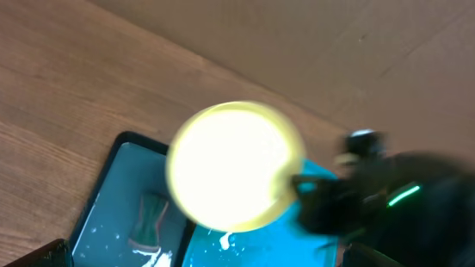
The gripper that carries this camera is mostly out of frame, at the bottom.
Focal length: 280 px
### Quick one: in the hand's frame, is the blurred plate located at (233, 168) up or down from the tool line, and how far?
Down: 12.3cm.

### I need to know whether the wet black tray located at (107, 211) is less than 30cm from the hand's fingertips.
No.

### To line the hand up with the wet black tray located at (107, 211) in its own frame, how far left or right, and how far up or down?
Left: 18.2cm / down: 23.7cm.

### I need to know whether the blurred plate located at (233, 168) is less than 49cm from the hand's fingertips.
Yes.

